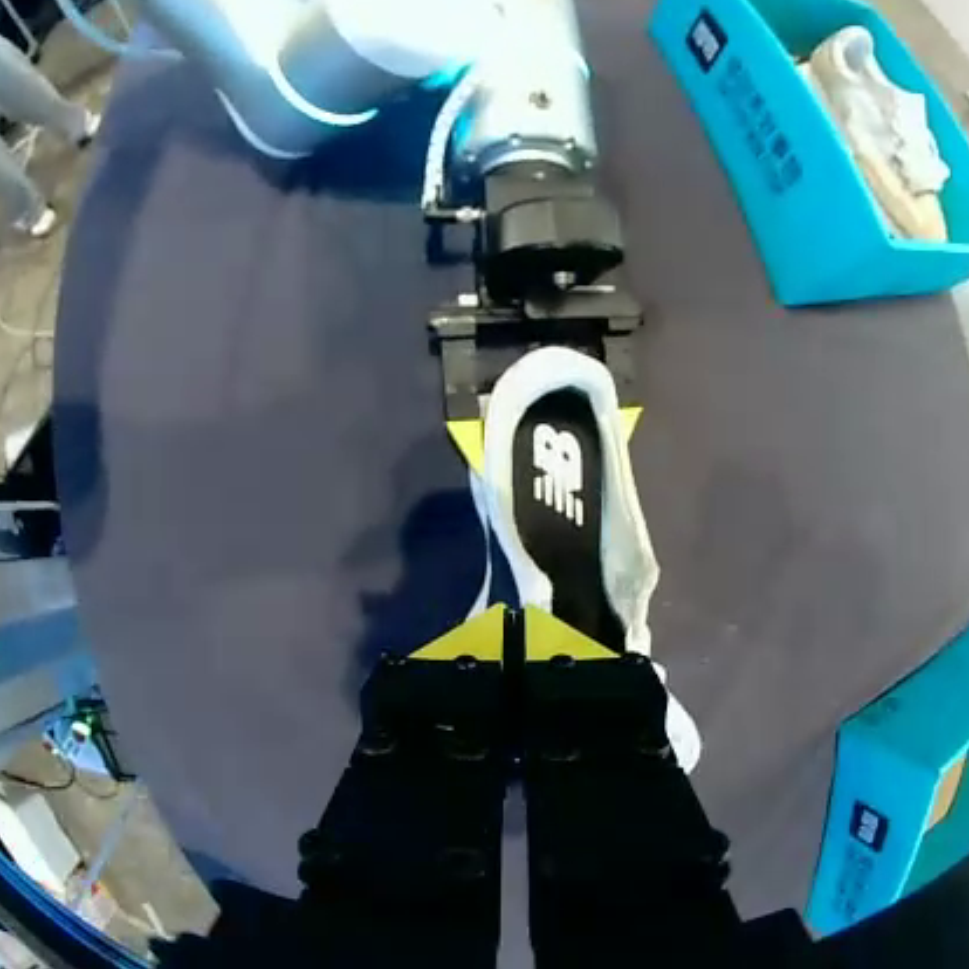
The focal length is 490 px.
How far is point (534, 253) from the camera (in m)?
0.231
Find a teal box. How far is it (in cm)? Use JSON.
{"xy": [808, 223], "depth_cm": 31.2}
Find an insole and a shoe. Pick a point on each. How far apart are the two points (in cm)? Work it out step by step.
Insole: pixel (555, 452), depth ≈ 29.8 cm
Shoe: pixel (560, 499), depth ≈ 29.6 cm
Offset in the image plane ≈ 2.9 cm
Depth offset = 29.8 - 29.6 = 0.2 cm
Distance = √(offset in the image plane² + depth offset²) = √(2.9² + 0.2²) = 2.9 cm
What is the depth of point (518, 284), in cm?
27.1
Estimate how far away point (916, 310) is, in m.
0.408
